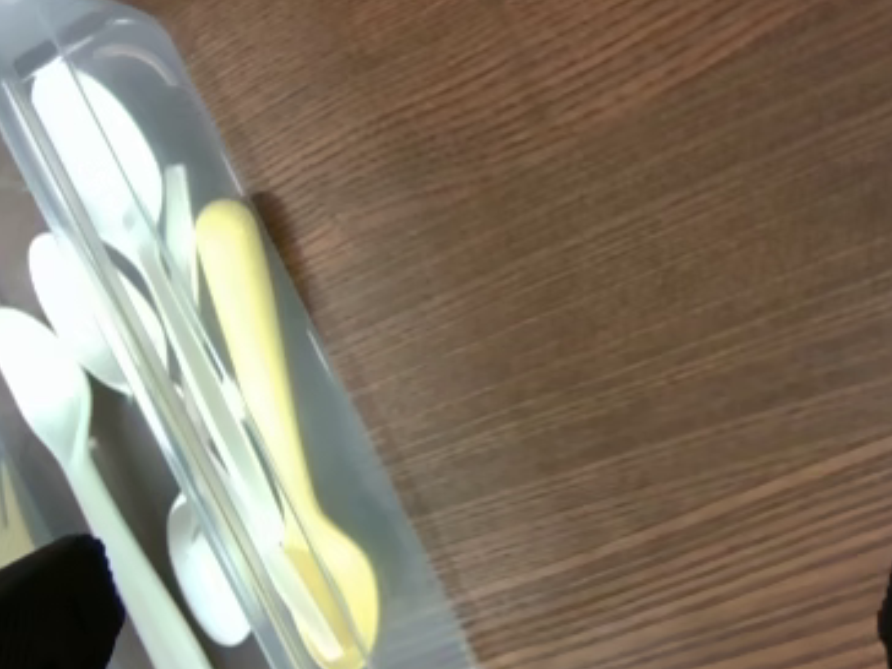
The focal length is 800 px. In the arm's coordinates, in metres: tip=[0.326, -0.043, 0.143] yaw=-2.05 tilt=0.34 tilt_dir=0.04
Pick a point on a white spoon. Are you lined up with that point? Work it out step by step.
White spoon: at (45, 378)
Spot straight below the gripper: (585, 334)
Offset right in the image ≈ -0.182 m
Offset up in the image ≈ -0.021 m
Image right, in the arm's axes = (cos(yaw), sin(yaw)) = (cos(-2.05), sin(-2.05)) = (-0.461, -0.887)
Image up, in the arm's axes = (-sin(yaw), cos(yaw)) = (0.887, -0.461)
Move = offset right × image right + offset up × image up = -0.182 × (-0.461, -0.887) + (-0.021) × (0.887, -0.461) = (0.065, 0.171) m
Target = tip + move = (0.326, -0.043) + (0.065, 0.171) = (0.391, 0.128) m
Distance to move = √(0.065² + 0.171²) = 0.183 m
Lined up (within 0.02 m)? 0.183 ≥ 0.02, so no
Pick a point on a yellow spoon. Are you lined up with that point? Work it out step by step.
Yellow spoon: at (229, 238)
Spot straight below the gripper: (585, 334)
Offset right in the image ≈ -0.111 m
Offset up in the image ≈ 0.028 m
Image right, in the arm's axes = (cos(yaw), sin(yaw)) = (cos(-2.05), sin(-2.05)) = (-0.461, -0.887)
Image up, in the arm's axes = (-sin(yaw), cos(yaw)) = (0.887, -0.461)
Move = offset right × image right + offset up × image up = -0.111 × (-0.461, -0.887) + 0.028 × (0.887, -0.461) = (0.076, 0.086) m
Target = tip + move = (0.326, -0.043) + (0.076, 0.086) = (0.402, 0.043) m
Distance to move = √(0.076² + 0.086²) = 0.115 m
Lined up (within 0.02 m)? 0.115 ≥ 0.02, so no
